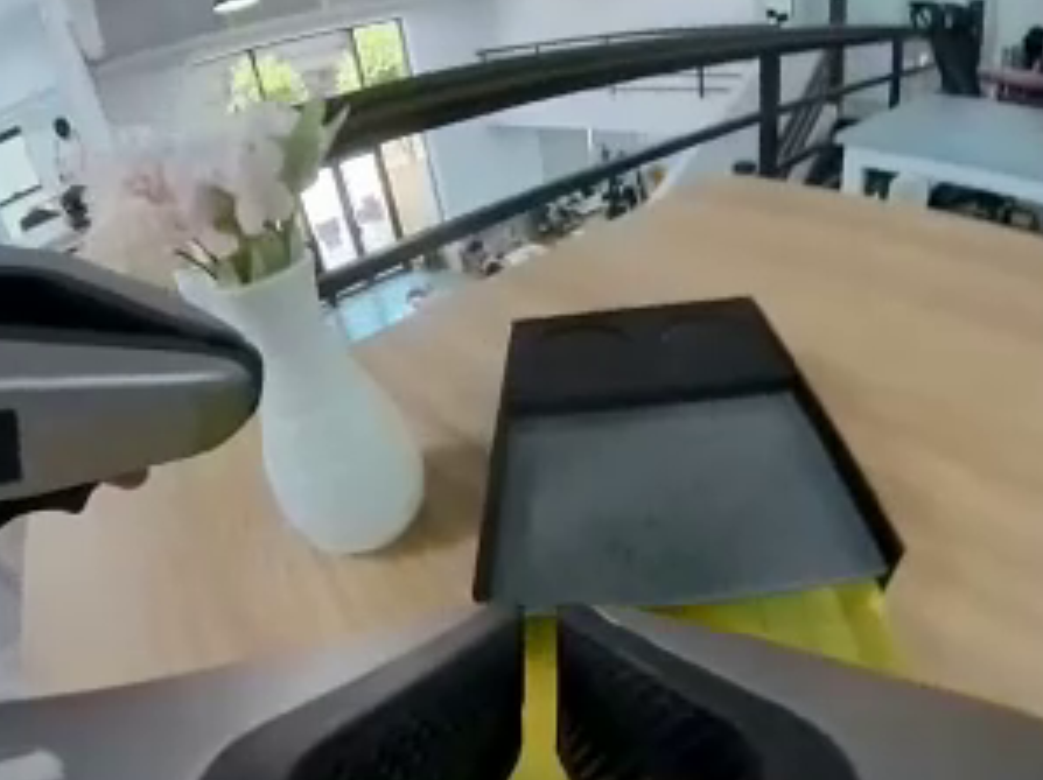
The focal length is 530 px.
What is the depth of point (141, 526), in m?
0.389
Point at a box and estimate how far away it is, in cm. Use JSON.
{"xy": [666, 463], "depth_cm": 29.6}
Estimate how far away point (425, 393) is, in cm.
50.8
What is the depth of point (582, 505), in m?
0.279
